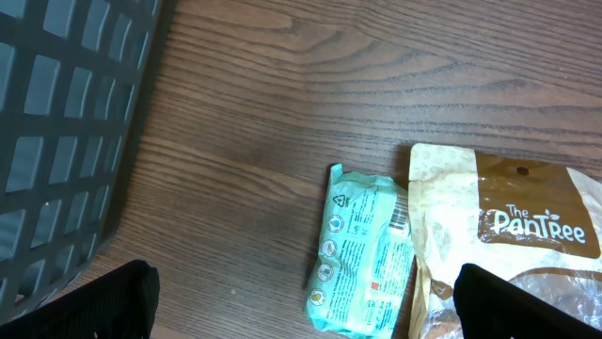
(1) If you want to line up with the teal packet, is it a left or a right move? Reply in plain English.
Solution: Going by the photo, right.
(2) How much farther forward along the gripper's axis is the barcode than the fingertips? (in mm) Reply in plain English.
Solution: Roughly 116 mm.
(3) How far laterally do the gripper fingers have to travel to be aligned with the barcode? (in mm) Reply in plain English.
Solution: Roughly 72 mm to the right for the barcode.
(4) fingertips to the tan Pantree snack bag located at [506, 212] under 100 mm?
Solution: No.
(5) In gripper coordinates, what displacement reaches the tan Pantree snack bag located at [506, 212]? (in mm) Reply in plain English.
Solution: You'd move 131 mm to the right, 37 mm down and 91 mm forward.
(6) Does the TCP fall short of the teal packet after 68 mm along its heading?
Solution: Yes.
